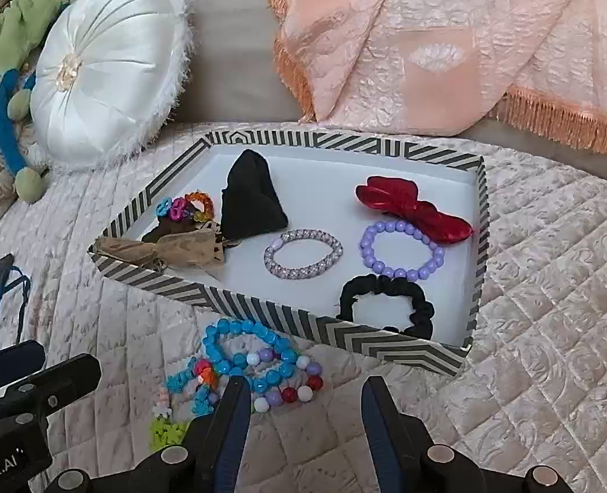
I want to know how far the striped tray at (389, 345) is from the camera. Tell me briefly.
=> Roughly 8 inches from the viewpoint.
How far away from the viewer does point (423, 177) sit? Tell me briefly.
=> Close to 14 inches.
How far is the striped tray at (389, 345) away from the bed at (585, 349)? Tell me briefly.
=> approx 6 inches
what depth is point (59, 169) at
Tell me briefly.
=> Close to 22 inches.
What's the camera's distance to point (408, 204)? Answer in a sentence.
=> I'd say 11 inches.
